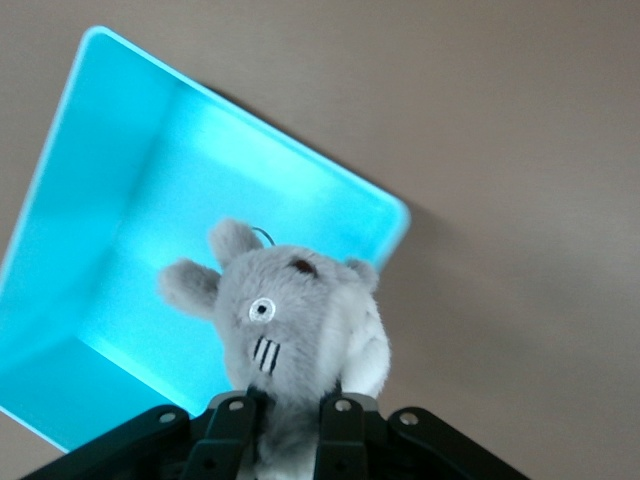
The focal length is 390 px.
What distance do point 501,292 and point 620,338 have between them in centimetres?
10.6

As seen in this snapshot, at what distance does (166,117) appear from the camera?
35.8cm

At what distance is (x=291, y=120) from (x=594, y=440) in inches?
15.60

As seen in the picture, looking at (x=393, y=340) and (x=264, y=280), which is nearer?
(x=264, y=280)

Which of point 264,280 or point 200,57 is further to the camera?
point 200,57

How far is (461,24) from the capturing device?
30.3cm

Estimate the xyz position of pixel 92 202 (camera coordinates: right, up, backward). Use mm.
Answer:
(-205, 37, -342)

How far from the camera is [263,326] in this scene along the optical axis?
0.138 m

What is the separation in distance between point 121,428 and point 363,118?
0.942 feet

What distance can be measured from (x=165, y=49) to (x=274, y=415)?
34.3 cm

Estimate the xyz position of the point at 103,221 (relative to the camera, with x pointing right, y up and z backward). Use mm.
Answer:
(-210, 22, -368)

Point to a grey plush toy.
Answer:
(289, 321)

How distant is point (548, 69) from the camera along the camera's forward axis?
0.981 feet

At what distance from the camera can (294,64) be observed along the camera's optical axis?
33.0 cm

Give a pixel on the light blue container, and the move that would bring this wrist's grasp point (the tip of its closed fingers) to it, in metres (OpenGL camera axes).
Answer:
(129, 200), offset (-0.181, 0.106, -0.217)

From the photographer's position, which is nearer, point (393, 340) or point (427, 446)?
point (427, 446)

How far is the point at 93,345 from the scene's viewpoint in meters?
0.420

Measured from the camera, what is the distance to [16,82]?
1.237 feet

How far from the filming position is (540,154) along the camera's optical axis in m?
0.311
